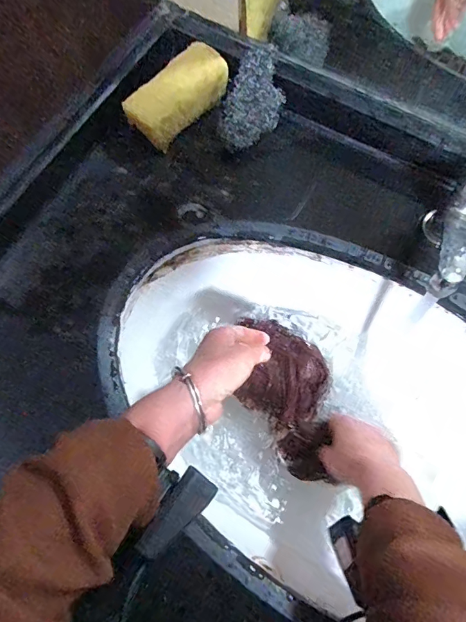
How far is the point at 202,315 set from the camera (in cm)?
54.1

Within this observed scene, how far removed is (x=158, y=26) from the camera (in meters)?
0.477

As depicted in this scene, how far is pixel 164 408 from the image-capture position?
1.069 feet

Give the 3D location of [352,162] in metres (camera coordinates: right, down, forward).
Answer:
(0.128, -0.159, 0.450)

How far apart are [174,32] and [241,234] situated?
10.05 inches

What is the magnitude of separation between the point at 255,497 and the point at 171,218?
0.323 metres

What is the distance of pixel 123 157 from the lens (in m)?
0.482

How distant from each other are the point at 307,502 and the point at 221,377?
8.56 inches

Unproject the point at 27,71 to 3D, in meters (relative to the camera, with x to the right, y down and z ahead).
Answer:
(-0.186, -0.217, 0.381)

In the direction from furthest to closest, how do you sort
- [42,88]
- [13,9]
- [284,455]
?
1. [284,455]
2. [42,88]
3. [13,9]

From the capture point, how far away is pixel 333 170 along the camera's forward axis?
1.495ft

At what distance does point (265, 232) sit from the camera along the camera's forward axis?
1.492 ft

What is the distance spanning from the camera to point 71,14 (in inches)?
15.52

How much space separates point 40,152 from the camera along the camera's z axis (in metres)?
0.433

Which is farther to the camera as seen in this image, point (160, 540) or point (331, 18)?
point (331, 18)

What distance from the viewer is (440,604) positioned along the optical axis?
0.862ft

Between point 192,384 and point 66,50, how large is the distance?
0.341 m

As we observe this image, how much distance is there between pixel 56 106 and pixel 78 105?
2.5 cm

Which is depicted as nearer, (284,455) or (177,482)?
(177,482)

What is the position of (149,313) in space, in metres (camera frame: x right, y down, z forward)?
(-0.101, 0.003, 0.505)

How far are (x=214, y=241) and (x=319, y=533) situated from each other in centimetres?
33.5

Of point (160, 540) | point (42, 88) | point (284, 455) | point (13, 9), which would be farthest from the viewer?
point (284, 455)

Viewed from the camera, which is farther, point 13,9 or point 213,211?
point 213,211
